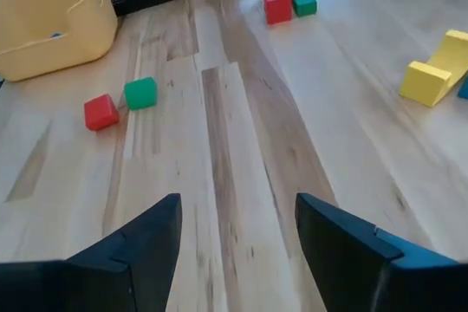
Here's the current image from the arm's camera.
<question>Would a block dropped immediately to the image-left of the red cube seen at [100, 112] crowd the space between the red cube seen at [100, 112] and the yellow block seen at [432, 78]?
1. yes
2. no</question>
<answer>2.</answer>
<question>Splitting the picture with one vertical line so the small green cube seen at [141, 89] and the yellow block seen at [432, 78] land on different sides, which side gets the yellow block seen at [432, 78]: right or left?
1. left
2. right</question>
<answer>2.</answer>
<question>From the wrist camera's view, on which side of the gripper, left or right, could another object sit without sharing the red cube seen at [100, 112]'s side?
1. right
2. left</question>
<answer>1.</answer>
